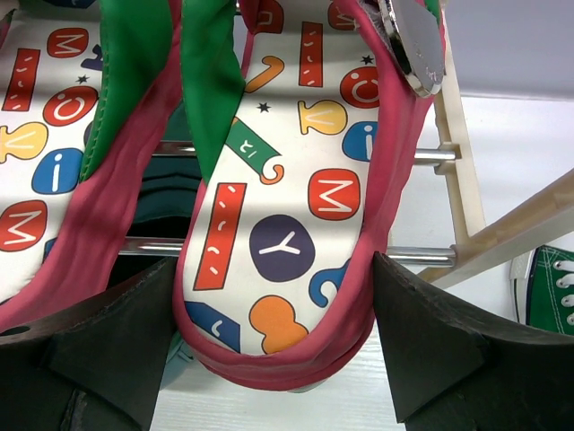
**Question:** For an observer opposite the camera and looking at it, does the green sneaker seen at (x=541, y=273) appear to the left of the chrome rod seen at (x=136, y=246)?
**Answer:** Yes.

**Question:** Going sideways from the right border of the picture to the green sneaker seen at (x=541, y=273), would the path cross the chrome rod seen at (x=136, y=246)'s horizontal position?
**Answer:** No.

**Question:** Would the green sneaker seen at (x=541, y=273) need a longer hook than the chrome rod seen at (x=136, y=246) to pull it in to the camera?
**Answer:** Yes.

